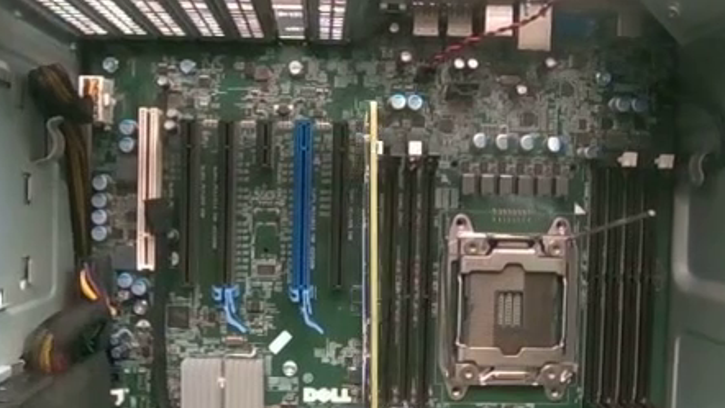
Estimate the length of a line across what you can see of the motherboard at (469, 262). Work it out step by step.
Physical size ≈ 30.6 cm
Opposite edges: (117, 271), (667, 258)
Size in pixels = √((667 - 117)² + (271 - 258)²) = 550 px
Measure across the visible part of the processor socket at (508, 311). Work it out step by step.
Physical size ≈ 8.3 cm
Opposite edges: (508, 385), (510, 234)
Size in pixels = √((510 - 508)² + (385 - 234)²) = 151 px
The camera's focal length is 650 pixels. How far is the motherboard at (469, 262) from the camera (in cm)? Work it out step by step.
Depth = focal length × physical size / size in pixels = 650 × 30.6 / 550 = 36.2 cm
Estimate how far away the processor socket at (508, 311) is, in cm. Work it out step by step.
Depth = focal length × physical size / size in pixels = 650 × 8.3 / 151 = 35.7 cm
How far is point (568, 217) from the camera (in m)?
0.36
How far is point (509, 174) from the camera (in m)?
0.36
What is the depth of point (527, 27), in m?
0.33
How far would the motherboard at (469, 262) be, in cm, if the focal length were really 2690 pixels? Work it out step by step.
Depth = focal length × physical size / size in pixels = 2690 × 30.6 / 550 = 149.7 cm
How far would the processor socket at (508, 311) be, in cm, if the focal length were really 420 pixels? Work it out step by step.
Depth = focal length × physical size / size in pixels = 420 × 8.3 / 151 = 23.1 cm
